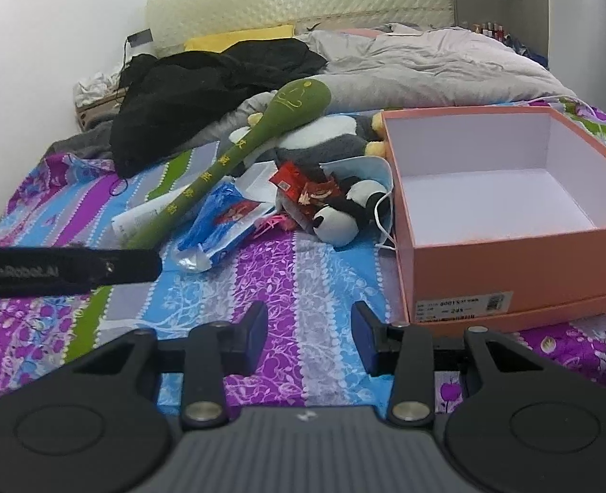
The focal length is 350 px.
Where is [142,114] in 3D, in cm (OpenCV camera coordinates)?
(-37.3, -30.0, 72.2)

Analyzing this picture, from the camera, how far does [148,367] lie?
77 mm

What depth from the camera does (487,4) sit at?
62.51 inches

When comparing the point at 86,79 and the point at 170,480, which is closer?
the point at 170,480

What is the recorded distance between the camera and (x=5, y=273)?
0.104 meters

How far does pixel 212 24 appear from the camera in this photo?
1724 millimetres

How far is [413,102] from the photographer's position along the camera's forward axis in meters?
0.739

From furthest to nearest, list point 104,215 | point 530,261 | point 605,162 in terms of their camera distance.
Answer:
1. point 104,215
2. point 605,162
3. point 530,261

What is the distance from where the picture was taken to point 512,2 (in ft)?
4.964

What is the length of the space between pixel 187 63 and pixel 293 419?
92.0 centimetres

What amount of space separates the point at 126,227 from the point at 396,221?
415mm

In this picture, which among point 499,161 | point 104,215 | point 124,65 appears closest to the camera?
point 499,161

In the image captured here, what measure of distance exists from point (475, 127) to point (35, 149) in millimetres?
1881

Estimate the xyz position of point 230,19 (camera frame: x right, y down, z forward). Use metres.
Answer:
(-0.425, -1.296, 1.708)

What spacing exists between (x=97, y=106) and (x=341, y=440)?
7.059 feet

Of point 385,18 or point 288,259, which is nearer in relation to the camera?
point 288,259

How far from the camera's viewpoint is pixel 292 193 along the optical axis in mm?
496

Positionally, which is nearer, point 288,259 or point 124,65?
point 288,259

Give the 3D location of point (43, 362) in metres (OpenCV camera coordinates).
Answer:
(-0.336, 0.157, 0.353)

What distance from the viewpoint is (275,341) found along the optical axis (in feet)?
1.156

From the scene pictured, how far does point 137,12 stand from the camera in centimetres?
169.9

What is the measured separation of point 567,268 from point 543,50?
6.405ft

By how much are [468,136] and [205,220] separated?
0.432 meters
